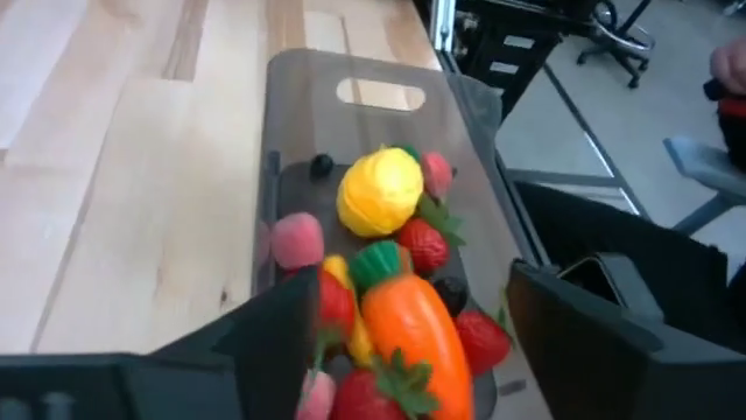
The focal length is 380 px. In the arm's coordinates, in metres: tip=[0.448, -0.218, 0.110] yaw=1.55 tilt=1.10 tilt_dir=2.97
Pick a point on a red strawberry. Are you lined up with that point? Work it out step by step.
Red strawberry: pixel (485, 340)
Where the gripper would land, going straight down: (352, 367)
Offset right in the picture ≈ 0.065 m
Offset up in the picture ≈ 0.018 m
Picture right, in the arm's axes = (cos(yaw), sin(yaw)) = (cos(1.55), sin(1.55)) = (0.021, 1.000)
Picture up, in the arm's axes = (-sin(yaw), cos(yaw)) = (-1.000, 0.021)
Move = offset right * picture right + offset up * picture up = 0.065 * (0.021, 1.000) + 0.018 * (-1.000, 0.021) = (-0.017, 0.065) m
New position = tip + move = (0.448, -0.218) + (-0.017, 0.065) = (0.431, -0.153) m
Distance to move = sqrt((-0.017)^2 + 0.065^2) = 0.067 m
Lined up (within 0.02 m)? 0.067 >= 0.02, so no
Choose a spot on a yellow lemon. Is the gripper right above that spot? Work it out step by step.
Yellow lemon: pixel (379, 193)
Where the gripper would land, going straight down: (352, 367)
Offset right in the picture ≈ 0.006 m
Offset up in the picture ≈ 0.089 m
Picture right, in the arm's axes = (cos(yaw), sin(yaw)) = (cos(1.55), sin(1.55)) = (0.021, 1.000)
Picture up, in the arm's axes = (-sin(yaw), cos(yaw)) = (-1.000, 0.021)
Move = offset right * picture right + offset up * picture up = 0.006 * (0.021, 1.000) + 0.089 * (-1.000, 0.021) = (-0.089, 0.008) m
New position = tip + move = (0.448, -0.218) + (-0.089, 0.008) = (0.359, -0.210) m
Distance to move = sqrt((-0.089)^2 + 0.008^2) = 0.089 m
Lined up (within 0.02 m)? 0.089 >= 0.02, so no
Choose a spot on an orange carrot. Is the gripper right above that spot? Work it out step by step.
Orange carrot: pixel (410, 326)
Where the gripper would land, going straight down: (352, 367)
Offset right in the picture ≈ 0.025 m
Offset up in the picture ≈ 0.019 m
Picture right, in the arm's axes = (cos(yaw), sin(yaw)) = (cos(1.55), sin(1.55)) = (0.021, 1.000)
Picture up, in the arm's axes = (-sin(yaw), cos(yaw)) = (-1.000, 0.021)
Move = offset right * picture right + offset up * picture up = 0.025 * (0.021, 1.000) + 0.019 * (-1.000, 0.021) = (-0.018, 0.025) m
New position = tip + move = (0.448, -0.218) + (-0.018, 0.025) = (0.430, -0.193) m
Distance to move = sqrt((-0.018)^2 + 0.025^2) = 0.031 m
Lined up (within 0.02 m)? 0.031 >= 0.02, so no
